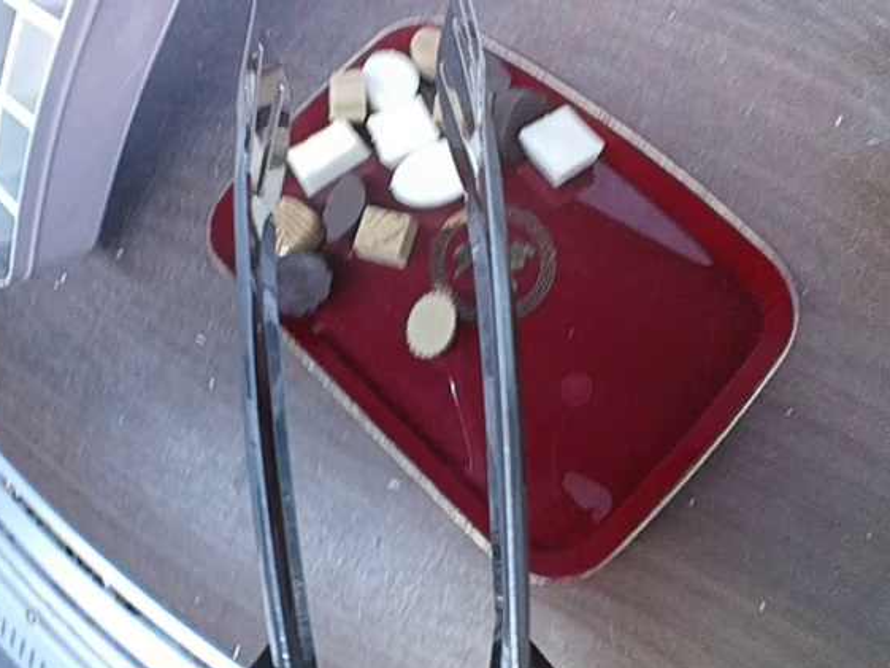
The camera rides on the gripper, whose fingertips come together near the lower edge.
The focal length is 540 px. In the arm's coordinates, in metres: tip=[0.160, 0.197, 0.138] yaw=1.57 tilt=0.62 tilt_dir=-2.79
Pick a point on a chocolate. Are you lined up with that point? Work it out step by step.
Chocolate: at (346, 199)
Spot straight below the gripper: (474, 553)
Offset right in the image ≈ -0.047 m
Offset up in the image ≈ 0.156 m
Image right, in the arm's axes = (cos(yaw), sin(yaw)) = (cos(1.57), sin(1.57)) = (0.001, 1.000)
Image up, in the arm's axes = (-sin(yaw), cos(yaw)) = (-1.000, 0.001)
Move = offset right × image right + offset up × image up = -0.047 × (0.001, 1.000) + 0.156 × (-1.000, 0.001) = (-0.156, -0.047) m
Target = tip + move = (0.160, 0.197) + (-0.156, -0.047) = (0.004, 0.150) m
Length of the move = √((-0.156)² + (-0.047)²) = 0.163 m
Lined up (within 0.02 m)? 0.163 ≥ 0.02, so no
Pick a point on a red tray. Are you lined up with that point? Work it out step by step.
Red tray: at (663, 324)
Spot straight below the gripper: (474, 553)
Offset right in the image ≈ 0.086 m
Offset up in the image ≈ 0.091 m
Image right, in the arm's axes = (cos(yaw), sin(yaw)) = (cos(1.57), sin(1.57)) = (0.001, 1.000)
Image up, in the arm's axes = (-sin(yaw), cos(yaw)) = (-1.000, 0.001)
Move = offset right × image right + offset up × image up = 0.086 × (0.001, 1.000) + 0.091 × (-1.000, 0.001) = (-0.091, 0.086) m
Target = tip + move = (0.160, 0.197) + (-0.091, 0.086) = (0.069, 0.283) m
Length of the move = √((-0.091)² + 0.086²) = 0.125 m
Lined up (within 0.02 m)? 0.125 ≥ 0.02, so no
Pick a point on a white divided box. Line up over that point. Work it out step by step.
White divided box: at (11, 142)
Spot straight below the gripper: (474, 553)
Offset right in the image ≈ -0.199 m
Offset up in the image ≈ 0.190 m
Image right, in the arm's axes = (cos(yaw), sin(yaw)) = (cos(1.57), sin(1.57)) = (0.001, 1.000)
Image up, in the arm's axes = (-sin(yaw), cos(yaw)) = (-1.000, 0.001)
Move = offset right × image right + offset up × image up = -0.199 × (0.001, 1.000) + 0.190 × (-1.000, 0.001) = (-0.190, -0.199) m
Target = tip + move = (0.160, 0.197) + (-0.190, -0.199) = (-0.030, -0.002) m
Length of the move = √((-0.190)² + (-0.199)²) = 0.275 m
Lined up before moving (within 0.02 m)? 0.275 ≥ 0.02, so no
